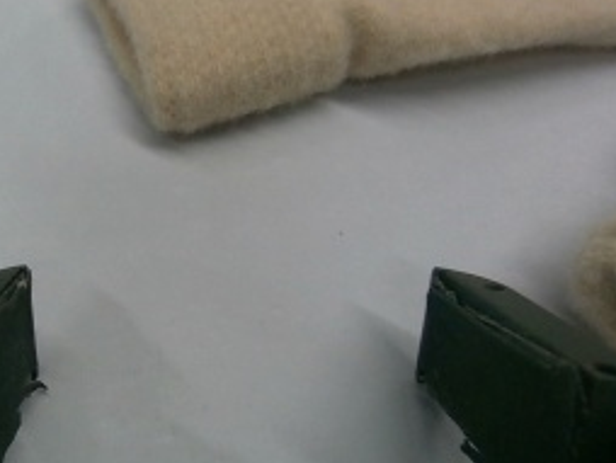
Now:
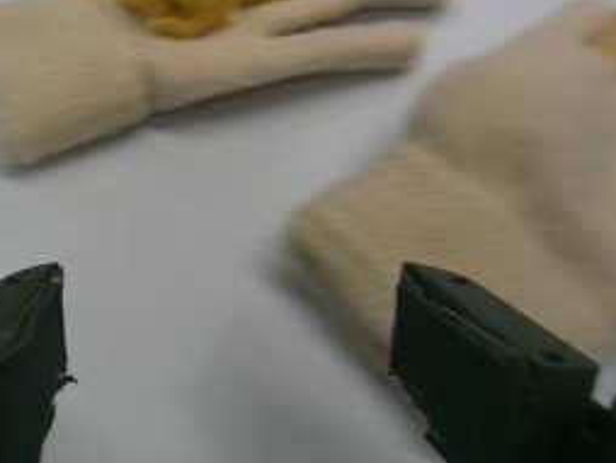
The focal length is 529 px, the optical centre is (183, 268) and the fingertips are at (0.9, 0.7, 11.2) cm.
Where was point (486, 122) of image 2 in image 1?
out of view
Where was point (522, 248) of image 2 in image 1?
out of view
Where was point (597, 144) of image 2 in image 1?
out of view
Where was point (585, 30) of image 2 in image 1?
out of view
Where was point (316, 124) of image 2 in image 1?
[557, 113]
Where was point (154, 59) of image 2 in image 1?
[366, 4]
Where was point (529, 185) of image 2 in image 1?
out of view
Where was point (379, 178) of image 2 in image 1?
out of view
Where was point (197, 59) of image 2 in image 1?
[423, 9]
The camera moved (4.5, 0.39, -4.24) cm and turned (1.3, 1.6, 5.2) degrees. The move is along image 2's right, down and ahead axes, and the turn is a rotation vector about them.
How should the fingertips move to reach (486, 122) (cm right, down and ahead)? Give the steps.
In image 1: out of view, so can't triangulate
Depth by eye: about 14.5 cm
Right of the camera = (x - centre x) * depth / focal length = (486 - 183) * 14.5 / 529 = 8.3 cm
Down from the camera = (y - centre y) * depth / focal length = (122 - 268) * 14.5 / 529 = -4.0 cm
Offset = (right, down, depth) - fingertips = (8.3, -4.0, 14.5) - (0.9, 0.7, 11.2) = (7.4, -4.7, 3.3) cm
Between the fingers? no
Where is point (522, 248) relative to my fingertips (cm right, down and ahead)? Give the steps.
In image 1: out of view, so can't triangulate
Depth by eye: about 13.5 cm
Right of the camera = (x - centre x) * depth / focal length = (522 - 183) * 13.5 / 529 = 8.7 cm
Down from the camera = (y - centre y) * depth / focal length = (248 - 268) * 13.5 / 529 = -0.5 cm
Offset = (right, down, depth) - fingertips = (8.7, -0.5, 13.5) - (0.9, 0.7, 11.2) = (7.8, -1.2, 2.3) cm
Between the fingers? no
